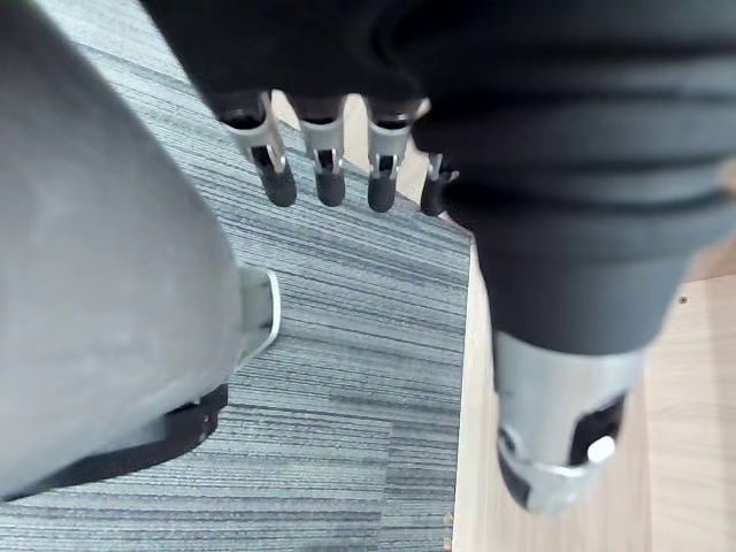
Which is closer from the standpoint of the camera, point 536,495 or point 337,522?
point 536,495

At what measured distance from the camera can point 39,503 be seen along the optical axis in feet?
1.105

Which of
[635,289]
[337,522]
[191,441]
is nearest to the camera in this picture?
[635,289]

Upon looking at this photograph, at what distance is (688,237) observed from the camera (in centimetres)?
4.3

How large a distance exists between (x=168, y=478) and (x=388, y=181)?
1.387 feet

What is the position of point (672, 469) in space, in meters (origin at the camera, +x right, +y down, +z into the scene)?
(0.468, 0.293, 0.548)

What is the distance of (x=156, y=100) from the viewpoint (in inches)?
18.36

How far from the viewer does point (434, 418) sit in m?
0.529

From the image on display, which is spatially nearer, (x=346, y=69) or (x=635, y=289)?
(x=635, y=289)

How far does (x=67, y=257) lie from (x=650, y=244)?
0.098 metres

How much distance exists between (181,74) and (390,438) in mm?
594

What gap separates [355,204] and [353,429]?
33.5 centimetres

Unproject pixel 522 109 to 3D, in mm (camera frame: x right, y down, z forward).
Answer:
(18, -21, 42)

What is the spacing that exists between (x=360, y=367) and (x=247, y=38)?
18.36 inches

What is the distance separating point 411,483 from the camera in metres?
0.494

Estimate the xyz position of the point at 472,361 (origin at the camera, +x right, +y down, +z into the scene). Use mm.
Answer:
(152, 122, 558)

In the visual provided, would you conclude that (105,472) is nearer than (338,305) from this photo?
Yes

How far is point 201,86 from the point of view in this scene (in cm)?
8.0

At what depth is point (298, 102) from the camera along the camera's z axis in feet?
0.319

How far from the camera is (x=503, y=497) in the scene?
18.83 inches

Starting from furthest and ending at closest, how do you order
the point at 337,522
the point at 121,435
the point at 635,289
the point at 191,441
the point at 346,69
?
1. the point at 337,522
2. the point at 191,441
3. the point at 121,435
4. the point at 346,69
5. the point at 635,289

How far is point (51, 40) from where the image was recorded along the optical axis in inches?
2.48

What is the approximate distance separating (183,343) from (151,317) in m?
0.021
